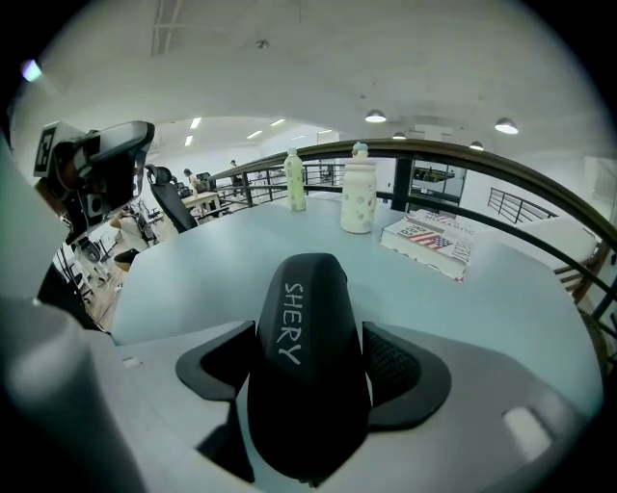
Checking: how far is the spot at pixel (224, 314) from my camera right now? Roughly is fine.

18 centimetres

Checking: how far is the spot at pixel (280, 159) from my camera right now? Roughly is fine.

88 centimetres

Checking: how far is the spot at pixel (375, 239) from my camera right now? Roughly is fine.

32 centimetres

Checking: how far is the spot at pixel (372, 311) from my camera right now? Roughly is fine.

17 centimetres

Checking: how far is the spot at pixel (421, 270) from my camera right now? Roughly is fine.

21 centimetres

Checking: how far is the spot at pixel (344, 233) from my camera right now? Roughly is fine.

36 centimetres

